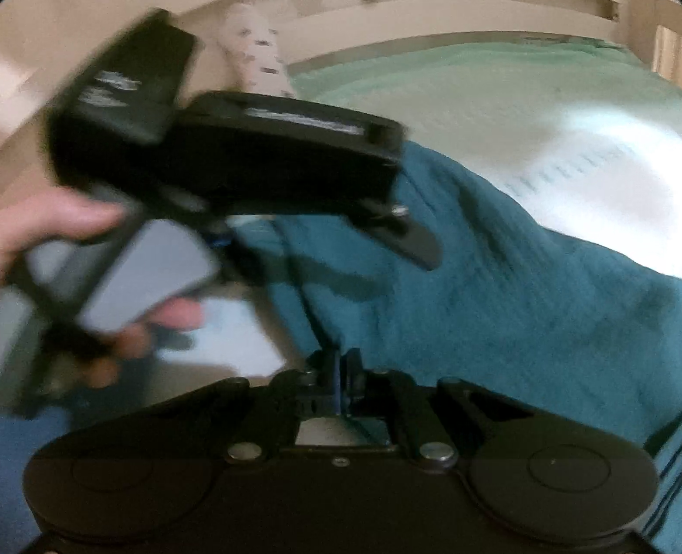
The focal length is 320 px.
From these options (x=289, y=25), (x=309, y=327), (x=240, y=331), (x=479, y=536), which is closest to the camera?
(x=479, y=536)

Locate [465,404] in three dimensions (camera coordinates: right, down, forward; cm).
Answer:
(3.1, 3.2, 7.3)

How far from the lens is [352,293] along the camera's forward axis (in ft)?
0.570

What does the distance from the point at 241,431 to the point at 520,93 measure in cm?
48.2

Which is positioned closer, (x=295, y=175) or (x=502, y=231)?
(x=295, y=175)

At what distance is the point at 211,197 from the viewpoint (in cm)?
10.2

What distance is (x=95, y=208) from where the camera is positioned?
0.080m

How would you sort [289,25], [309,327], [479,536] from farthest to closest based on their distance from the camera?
1. [289,25]
2. [309,327]
3. [479,536]

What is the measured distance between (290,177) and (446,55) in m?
0.569

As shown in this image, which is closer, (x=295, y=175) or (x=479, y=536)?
(x=479, y=536)

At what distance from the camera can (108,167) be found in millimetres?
83

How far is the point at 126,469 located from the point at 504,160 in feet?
1.019

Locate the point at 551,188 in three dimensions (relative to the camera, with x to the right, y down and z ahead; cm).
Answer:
(16.9, -7.3, 21.6)

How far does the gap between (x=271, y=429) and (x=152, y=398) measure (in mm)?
164

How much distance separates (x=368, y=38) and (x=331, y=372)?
54.9 cm

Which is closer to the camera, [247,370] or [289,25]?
[247,370]

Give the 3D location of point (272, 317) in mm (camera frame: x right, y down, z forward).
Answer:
(-42, 25, 199)

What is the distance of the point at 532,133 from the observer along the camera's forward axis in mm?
274

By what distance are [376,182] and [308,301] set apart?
9.3cm

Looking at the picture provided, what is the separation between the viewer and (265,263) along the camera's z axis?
184 mm

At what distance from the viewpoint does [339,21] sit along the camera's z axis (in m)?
0.410

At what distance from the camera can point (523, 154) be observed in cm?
25.1

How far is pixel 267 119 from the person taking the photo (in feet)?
0.261
